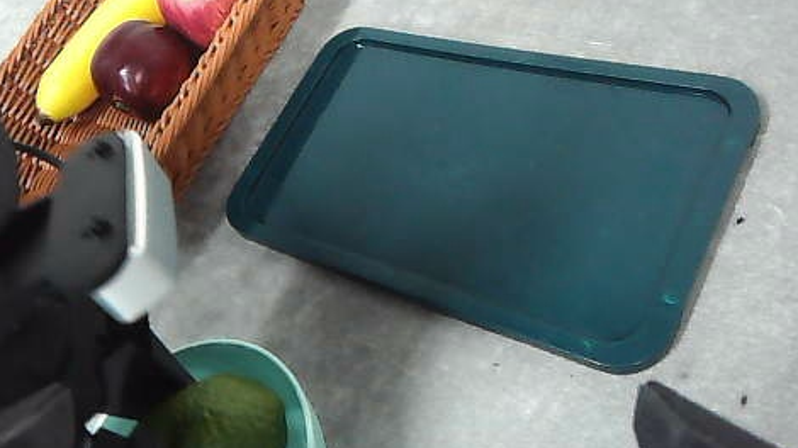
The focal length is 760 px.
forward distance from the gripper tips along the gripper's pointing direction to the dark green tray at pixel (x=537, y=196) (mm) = 268
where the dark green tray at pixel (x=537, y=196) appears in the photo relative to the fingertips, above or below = above
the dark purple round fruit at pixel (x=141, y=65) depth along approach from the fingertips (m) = 0.392
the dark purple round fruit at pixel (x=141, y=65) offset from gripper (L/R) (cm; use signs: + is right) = -13.6
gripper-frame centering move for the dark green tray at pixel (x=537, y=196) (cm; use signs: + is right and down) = (9.4, 5.7)
